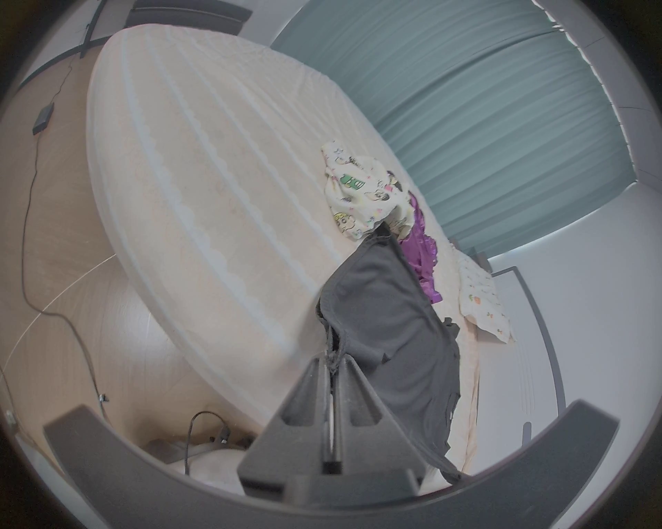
Operator: checking depth order, the spot at (x=426, y=280) or the spot at (x=347, y=317) nearer the camera?
Robot: spot at (x=347, y=317)
Operator: What is the distance between the spot at (x=392, y=374) and the spot at (x=272, y=168), measured point to point in centimeters? Digits only.
Robot: 39.0
Operator: Ranking the spot at (x=272, y=168) and the spot at (x=374, y=263) by distance from the camera, which comes out farther?
Robot: spot at (x=374, y=263)
Operator: Estimate how far from the lens the spot at (x=422, y=412) is. Give it in centimeters. Digits only.
Robot: 27.8
Operator: Straight-line distance, the spot at (x=374, y=263) to the spot at (x=426, y=280) in centimeters? Digits only.
Robot: 23.8
Operator: Given 58 cm, is the spot at (x=241, y=127) nearer the camera than that?
Robot: yes
